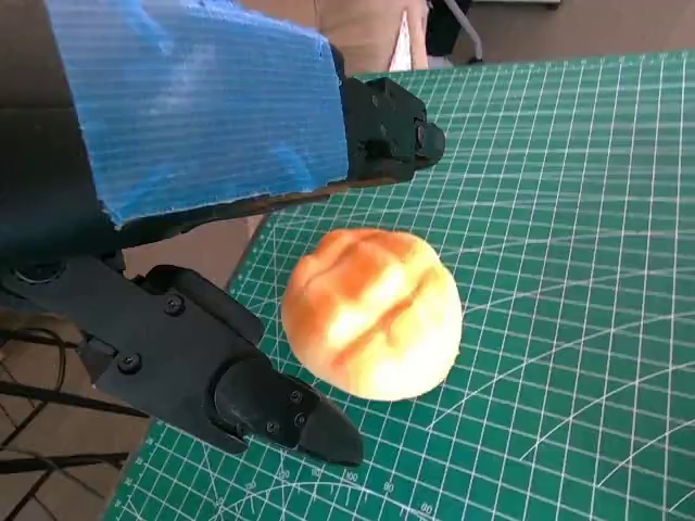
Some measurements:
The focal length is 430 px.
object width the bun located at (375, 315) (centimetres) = 7.3
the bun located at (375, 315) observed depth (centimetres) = 15.9
